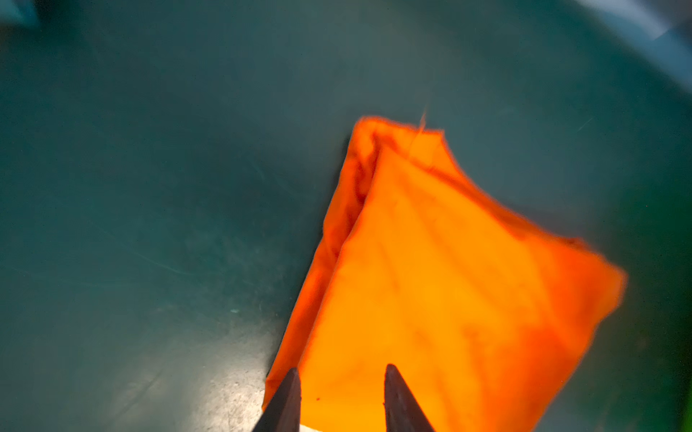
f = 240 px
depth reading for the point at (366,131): 18.2 centimetres
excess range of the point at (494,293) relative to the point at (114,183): 5.8 centimetres
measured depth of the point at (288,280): 17.3 centimetres
